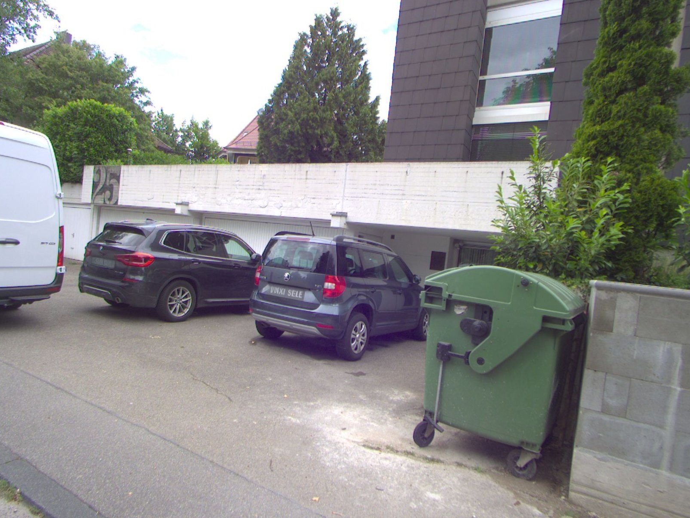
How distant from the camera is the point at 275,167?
11029mm

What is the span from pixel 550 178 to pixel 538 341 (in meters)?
2.36

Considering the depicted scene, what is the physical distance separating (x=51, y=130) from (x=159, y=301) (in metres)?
13.9

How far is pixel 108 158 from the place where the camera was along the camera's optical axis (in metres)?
15.6

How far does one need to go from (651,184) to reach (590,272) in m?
1.06

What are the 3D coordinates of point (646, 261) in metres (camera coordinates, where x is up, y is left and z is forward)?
(-0.02, -2.98, 4.36)

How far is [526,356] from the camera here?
301 centimetres

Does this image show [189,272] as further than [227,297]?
No

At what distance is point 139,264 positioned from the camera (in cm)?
661

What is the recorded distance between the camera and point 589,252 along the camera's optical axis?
423 centimetres

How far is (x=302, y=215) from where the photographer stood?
10537 millimetres

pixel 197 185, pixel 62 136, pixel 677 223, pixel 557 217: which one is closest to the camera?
pixel 677 223

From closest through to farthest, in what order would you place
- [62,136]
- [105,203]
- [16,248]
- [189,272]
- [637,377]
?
[637,377]
[16,248]
[189,272]
[105,203]
[62,136]

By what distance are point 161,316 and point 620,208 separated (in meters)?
6.51

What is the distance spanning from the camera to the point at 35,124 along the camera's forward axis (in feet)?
65.3

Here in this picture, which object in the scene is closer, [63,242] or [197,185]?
[63,242]

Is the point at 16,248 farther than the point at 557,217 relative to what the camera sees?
Yes

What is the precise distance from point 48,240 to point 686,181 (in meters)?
7.39

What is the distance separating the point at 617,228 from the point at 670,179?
627 mm

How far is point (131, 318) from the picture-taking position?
23.1 ft

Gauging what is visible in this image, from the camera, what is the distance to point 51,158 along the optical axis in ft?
18.9

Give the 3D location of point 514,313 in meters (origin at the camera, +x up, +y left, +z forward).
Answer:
(-0.36, -1.16, 2.97)

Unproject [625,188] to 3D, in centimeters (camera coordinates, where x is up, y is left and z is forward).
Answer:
(64, -265, 419)
